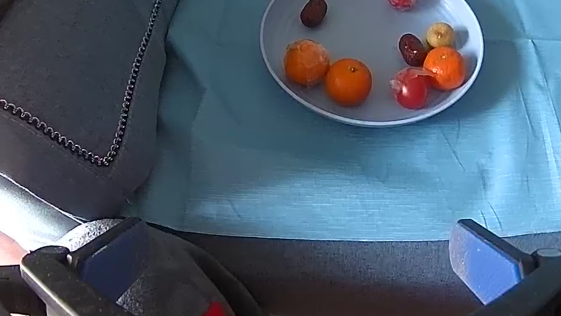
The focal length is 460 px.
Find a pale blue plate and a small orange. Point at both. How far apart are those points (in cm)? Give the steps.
Pale blue plate: at (362, 28), depth ≈ 42.2 cm
Small orange: at (348, 79), depth ≈ 36.3 cm
Difference across the image ≈ 5.5 cm
Depth difference = 42.2 − 36.3 = 5.9 cm
Distance = √(difference across the image² + depth difference²) = √(5.5² + 5.9²) = 8.1 cm
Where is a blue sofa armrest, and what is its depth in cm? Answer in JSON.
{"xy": [54, 120], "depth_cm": 26.4}
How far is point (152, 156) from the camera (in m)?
0.34
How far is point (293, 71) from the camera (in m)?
0.37
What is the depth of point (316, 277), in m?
0.31
